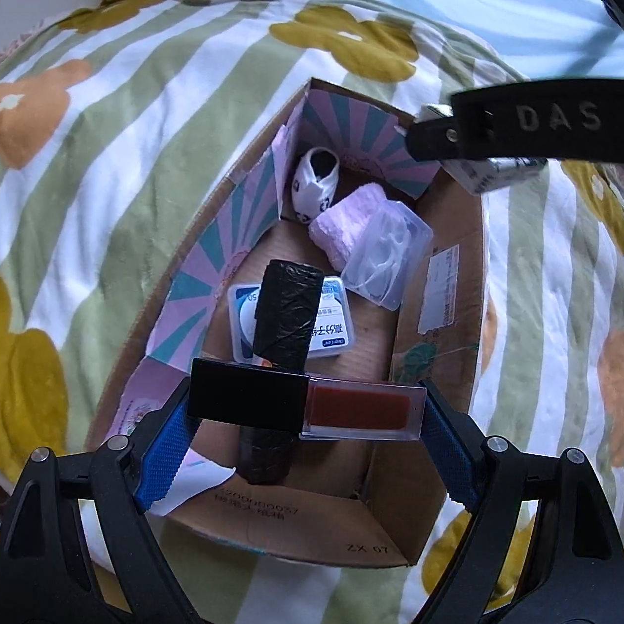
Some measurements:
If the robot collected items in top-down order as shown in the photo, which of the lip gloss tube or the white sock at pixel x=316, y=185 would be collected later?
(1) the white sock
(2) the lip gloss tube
2
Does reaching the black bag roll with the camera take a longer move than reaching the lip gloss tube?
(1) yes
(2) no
1
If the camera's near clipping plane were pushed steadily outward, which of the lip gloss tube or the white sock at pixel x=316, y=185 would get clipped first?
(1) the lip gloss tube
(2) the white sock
1
